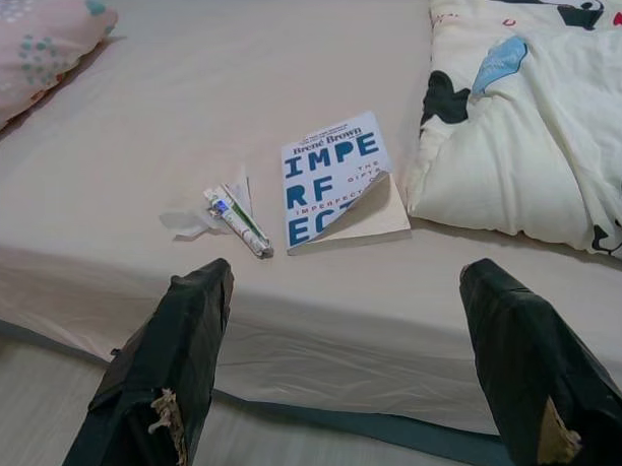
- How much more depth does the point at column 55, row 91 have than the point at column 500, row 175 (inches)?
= 14.6
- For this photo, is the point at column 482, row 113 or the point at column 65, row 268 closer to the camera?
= point at column 482, row 113
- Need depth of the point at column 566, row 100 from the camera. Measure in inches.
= 16.1
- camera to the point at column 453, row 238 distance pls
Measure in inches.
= 18.0
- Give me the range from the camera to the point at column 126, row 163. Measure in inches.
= 24.2
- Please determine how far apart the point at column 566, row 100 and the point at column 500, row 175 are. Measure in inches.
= 3.9
